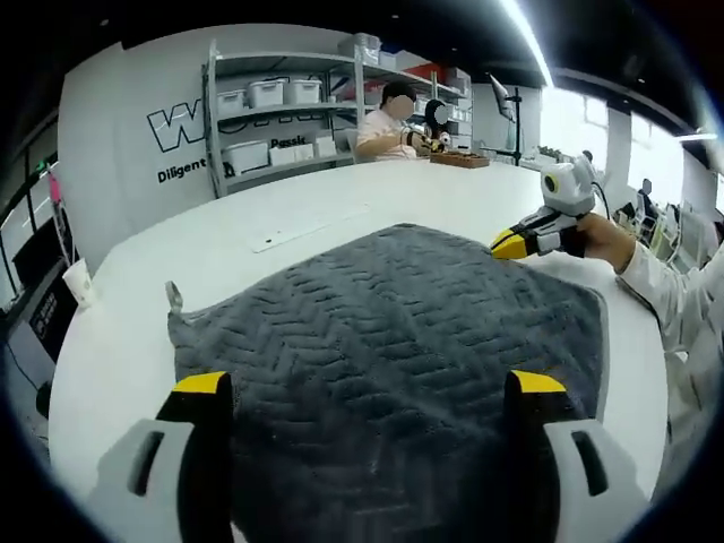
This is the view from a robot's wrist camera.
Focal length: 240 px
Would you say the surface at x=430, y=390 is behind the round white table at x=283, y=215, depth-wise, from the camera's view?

no

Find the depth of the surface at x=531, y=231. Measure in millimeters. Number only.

260

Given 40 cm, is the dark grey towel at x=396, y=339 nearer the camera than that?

yes

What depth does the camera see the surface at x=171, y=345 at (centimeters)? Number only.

17.7

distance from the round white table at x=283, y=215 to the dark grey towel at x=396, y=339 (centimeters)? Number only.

40.4

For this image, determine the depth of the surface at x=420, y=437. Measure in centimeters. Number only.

10.9

